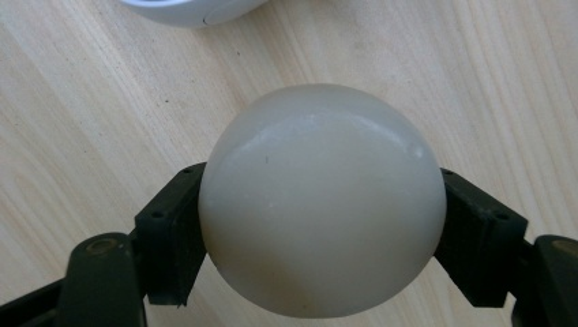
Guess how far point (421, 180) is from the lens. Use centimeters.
7.2 centimeters
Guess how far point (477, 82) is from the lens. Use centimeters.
15.3 centimeters
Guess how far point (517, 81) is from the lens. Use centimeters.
15.4 centimeters
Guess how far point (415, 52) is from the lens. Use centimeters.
14.8 centimeters
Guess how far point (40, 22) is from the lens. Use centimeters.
13.7 centimeters
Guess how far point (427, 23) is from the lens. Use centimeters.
14.5 centimeters
